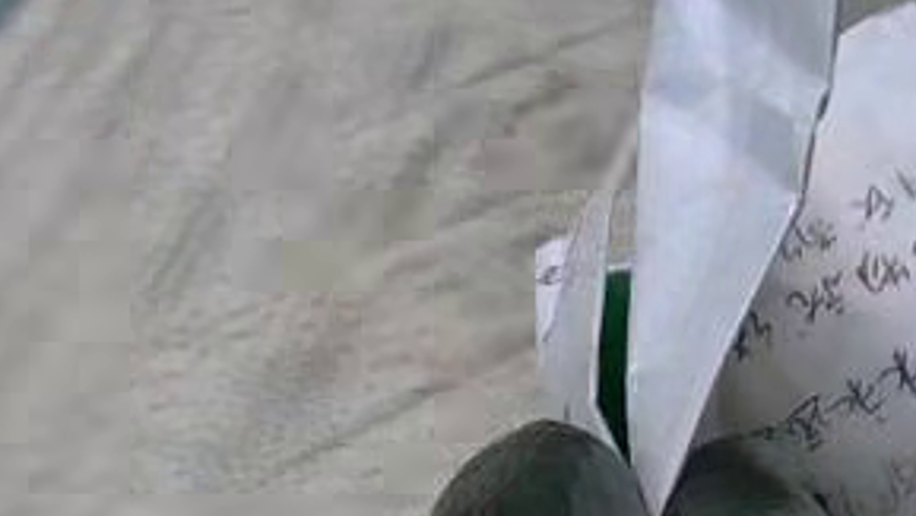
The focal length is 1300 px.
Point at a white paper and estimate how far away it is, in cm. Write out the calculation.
Location: (736, 80)
Edge pixels: (639, 200), (790, 221)
Apparent size = √((790 - 639)² + (221 - 200)²) = 152 px
Actual size ≈ 1.2 cm
Distance from the camera = focal length · actual size / apparent size = 1300 · 1.2 / 152 = 10.3 cm
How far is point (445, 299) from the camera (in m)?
0.578
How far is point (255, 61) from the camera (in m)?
0.725
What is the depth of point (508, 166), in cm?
64.9
